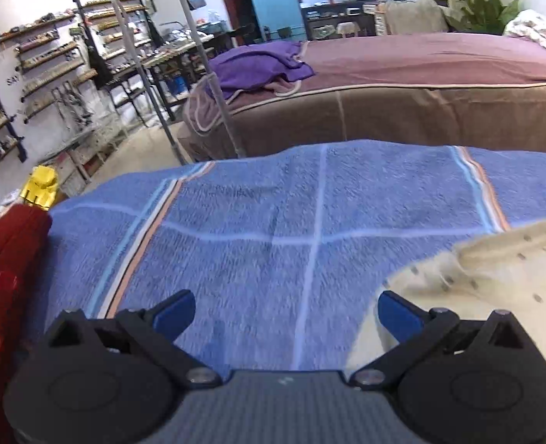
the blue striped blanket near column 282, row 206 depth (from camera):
0.243 m
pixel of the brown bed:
column 437, row 101
